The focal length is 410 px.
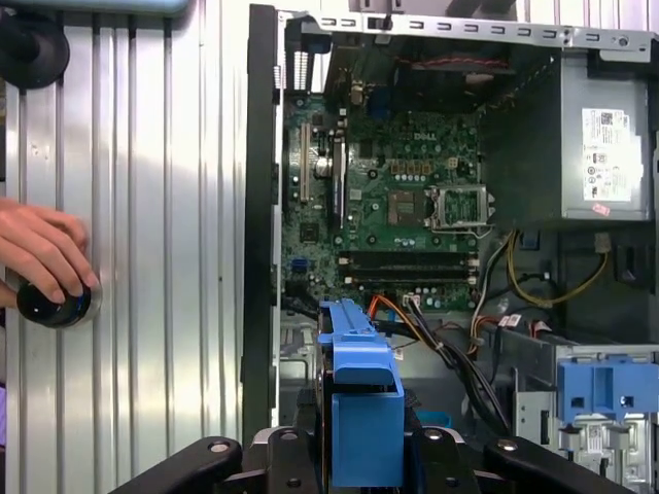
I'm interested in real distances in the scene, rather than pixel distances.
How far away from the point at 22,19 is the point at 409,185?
47.1cm

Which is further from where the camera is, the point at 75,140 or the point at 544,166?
the point at 75,140

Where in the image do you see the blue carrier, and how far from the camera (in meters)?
[360, 397], 0.119 meters

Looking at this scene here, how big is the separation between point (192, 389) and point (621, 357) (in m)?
0.423

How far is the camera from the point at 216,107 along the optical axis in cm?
47.5

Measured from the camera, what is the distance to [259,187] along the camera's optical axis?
301mm

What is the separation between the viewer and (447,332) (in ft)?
1.549

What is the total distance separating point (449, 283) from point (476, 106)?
192 millimetres

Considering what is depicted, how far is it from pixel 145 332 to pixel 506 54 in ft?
1.495

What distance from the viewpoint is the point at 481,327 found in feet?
1.468

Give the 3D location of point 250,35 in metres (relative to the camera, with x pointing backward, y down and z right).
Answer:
(-0.302, -0.161, -0.057)

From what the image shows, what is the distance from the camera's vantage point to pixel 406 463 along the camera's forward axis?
12.0 centimetres

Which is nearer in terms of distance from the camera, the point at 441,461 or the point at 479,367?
the point at 441,461

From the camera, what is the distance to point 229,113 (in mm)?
475

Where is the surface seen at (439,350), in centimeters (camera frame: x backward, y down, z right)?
(-41.0, 9.9, 11.3)

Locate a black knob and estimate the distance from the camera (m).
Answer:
(54, 308), 0.402 m

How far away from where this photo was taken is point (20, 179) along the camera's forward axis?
0.454m

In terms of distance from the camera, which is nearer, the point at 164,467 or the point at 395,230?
the point at 164,467

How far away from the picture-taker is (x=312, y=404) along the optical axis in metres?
0.143
